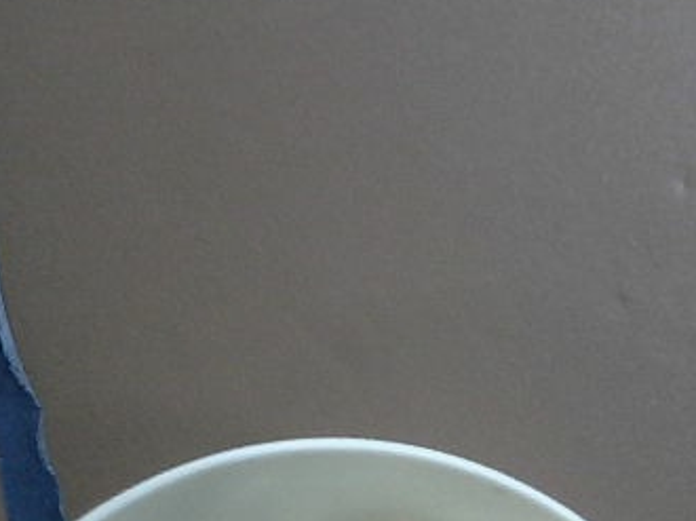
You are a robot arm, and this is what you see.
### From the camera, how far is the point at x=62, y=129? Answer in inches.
7.8 inches.

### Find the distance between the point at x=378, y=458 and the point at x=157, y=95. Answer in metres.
Somewhere around 0.098 metres.

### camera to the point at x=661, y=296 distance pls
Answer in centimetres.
Depth: 20.1 centimetres.

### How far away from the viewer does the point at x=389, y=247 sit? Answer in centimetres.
Approximately 19.8 centimetres.

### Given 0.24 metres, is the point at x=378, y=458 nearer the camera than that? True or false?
True.

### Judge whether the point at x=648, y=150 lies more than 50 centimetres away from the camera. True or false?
False.

